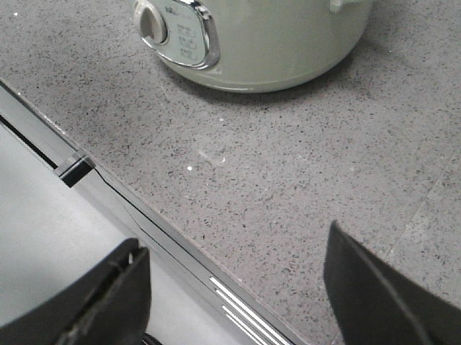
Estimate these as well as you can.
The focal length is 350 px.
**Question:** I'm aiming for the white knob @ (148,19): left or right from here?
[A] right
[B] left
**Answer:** B

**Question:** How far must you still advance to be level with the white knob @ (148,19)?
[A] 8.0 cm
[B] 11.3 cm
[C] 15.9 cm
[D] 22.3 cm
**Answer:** D

